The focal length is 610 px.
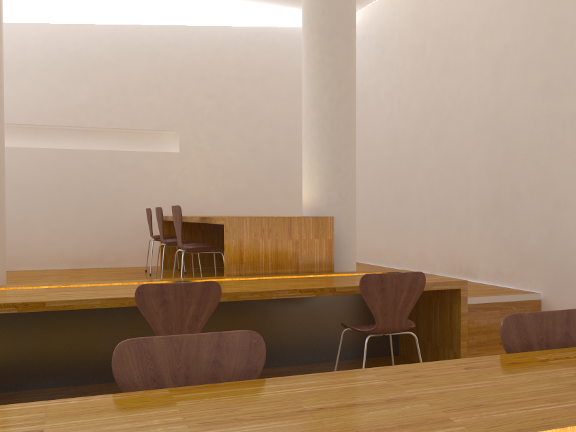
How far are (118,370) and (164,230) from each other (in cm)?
549

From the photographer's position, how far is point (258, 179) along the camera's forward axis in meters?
7.77

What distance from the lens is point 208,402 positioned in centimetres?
128

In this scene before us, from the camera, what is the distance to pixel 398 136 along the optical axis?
6.84 meters

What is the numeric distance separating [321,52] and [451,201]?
2134 mm

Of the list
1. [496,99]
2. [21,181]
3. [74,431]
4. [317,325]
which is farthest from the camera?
[21,181]

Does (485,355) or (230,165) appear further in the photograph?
(230,165)

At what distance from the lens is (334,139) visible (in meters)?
4.61

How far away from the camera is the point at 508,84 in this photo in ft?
16.7

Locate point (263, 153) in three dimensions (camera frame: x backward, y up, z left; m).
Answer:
(-7.79, 0.81, 0.32)

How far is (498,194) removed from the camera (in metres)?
5.21

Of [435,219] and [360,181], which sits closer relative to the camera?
[435,219]

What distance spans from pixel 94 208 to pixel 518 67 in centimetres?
481

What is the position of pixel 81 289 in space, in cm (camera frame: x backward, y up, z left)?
(-324, -39, 110)

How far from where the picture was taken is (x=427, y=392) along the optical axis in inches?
52.5

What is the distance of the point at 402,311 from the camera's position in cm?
318

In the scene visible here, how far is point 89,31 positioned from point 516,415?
699cm

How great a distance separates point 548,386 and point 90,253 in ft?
21.0

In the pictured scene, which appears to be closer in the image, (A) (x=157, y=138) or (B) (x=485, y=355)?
(B) (x=485, y=355)

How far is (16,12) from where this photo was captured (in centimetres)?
695

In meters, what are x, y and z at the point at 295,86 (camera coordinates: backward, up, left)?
(-7.93, 1.69, -0.10)

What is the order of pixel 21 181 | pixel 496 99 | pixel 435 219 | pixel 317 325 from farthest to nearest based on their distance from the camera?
pixel 21 181 → pixel 435 219 → pixel 496 99 → pixel 317 325

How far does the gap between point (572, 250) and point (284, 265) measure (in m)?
2.16
